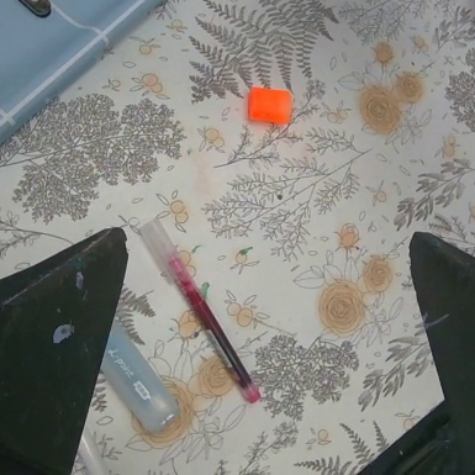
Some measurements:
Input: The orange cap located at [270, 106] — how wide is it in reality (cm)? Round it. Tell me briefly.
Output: 4 cm
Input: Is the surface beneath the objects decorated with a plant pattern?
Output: Yes, the surface is decorated with flowers and leaves.
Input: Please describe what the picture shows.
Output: The picture shows a pen with dark red ink, a small bright orange object, a pale blue tube-shaped item and part of a light blue item on a patterned surface, with a dark gripper at the edges.
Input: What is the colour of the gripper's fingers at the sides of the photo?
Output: Black or very dark grey
